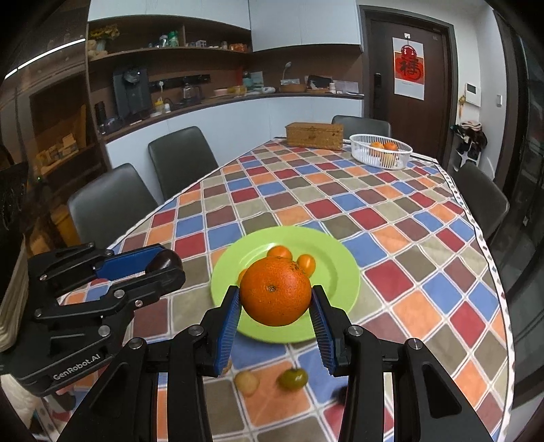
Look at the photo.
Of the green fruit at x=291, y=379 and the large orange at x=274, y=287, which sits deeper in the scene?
I'd go with the green fruit.

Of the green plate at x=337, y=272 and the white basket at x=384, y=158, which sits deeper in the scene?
I'd go with the white basket.

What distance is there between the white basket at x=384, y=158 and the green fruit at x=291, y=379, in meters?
Just about 0.734m.

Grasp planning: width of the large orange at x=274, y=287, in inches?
I'd put it at 1.5in.

